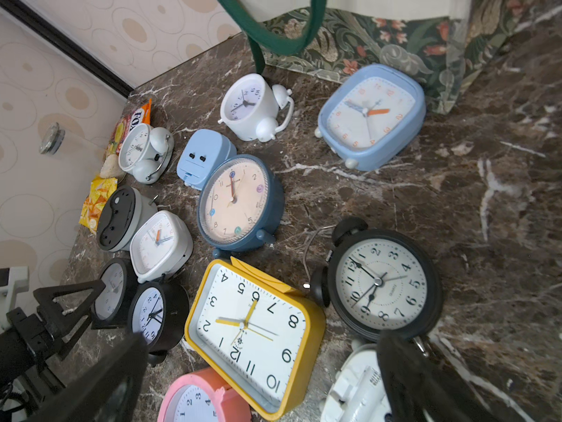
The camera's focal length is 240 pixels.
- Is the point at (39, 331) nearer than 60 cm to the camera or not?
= yes
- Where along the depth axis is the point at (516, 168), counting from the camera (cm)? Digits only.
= 21.6
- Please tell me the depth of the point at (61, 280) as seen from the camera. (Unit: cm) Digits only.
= 54.9
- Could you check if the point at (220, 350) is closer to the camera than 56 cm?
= yes
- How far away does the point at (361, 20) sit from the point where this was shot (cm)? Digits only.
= 23.1
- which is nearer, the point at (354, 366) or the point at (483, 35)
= point at (354, 366)
